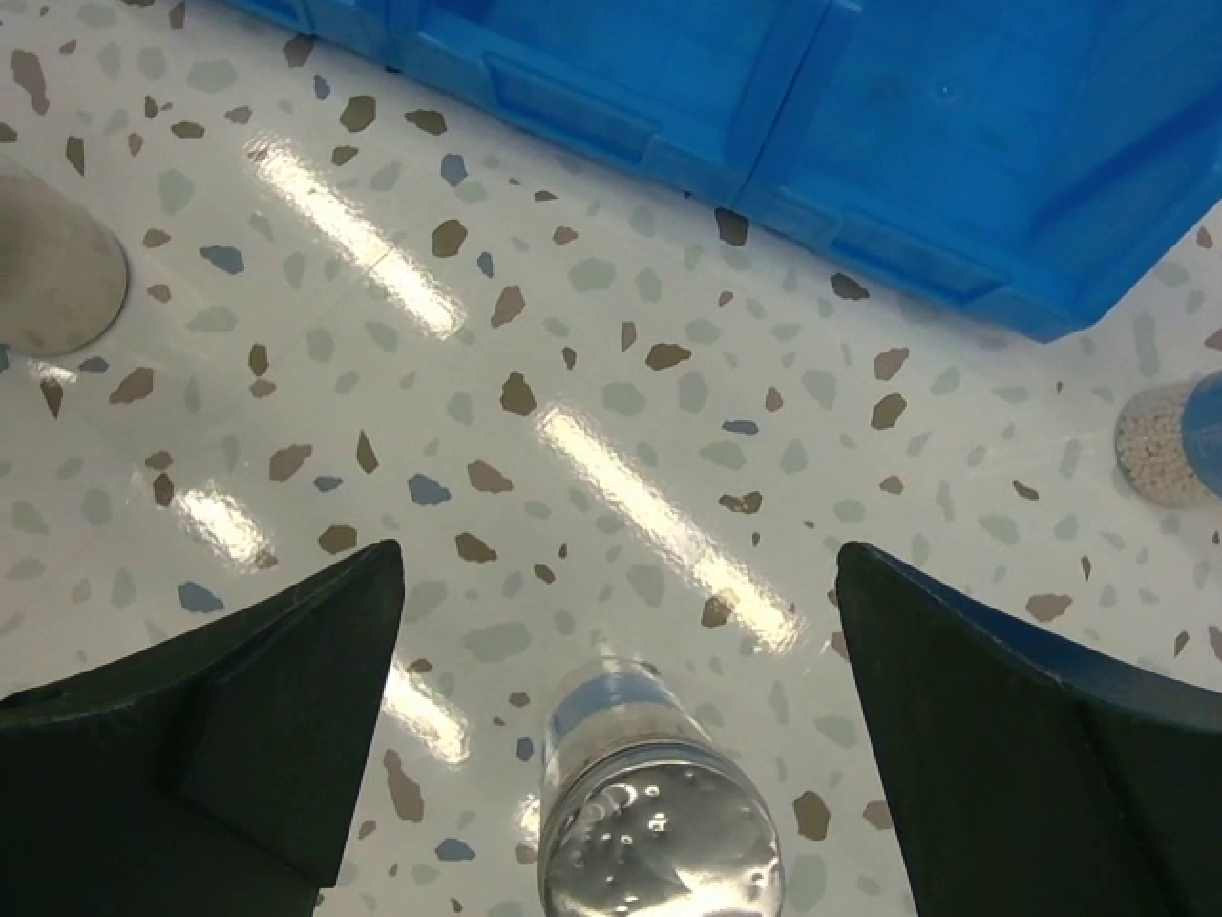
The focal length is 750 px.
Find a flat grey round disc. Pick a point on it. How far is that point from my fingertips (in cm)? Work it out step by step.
Where the fingertips would meet: pixel (619, 560), depth ~ 14.9 cm
Flat grey round disc: pixel (48, 258), depth ~ 27.1 cm
Forward = object depth - fingertip depth = 27.1 - 14.9 = 12.2 cm
Right of the fingertips ~ -21.0 cm
Down from the fingertips ~ -9.5 cm
Total distance = sqrt(forward**2 + right**2 + down**2) = sqrt(12.2**2 + (-21.0)**2 + (-9.5)**2) = 26.1 cm
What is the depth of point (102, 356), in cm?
31.5
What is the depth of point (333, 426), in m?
0.321
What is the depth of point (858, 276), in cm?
35.2
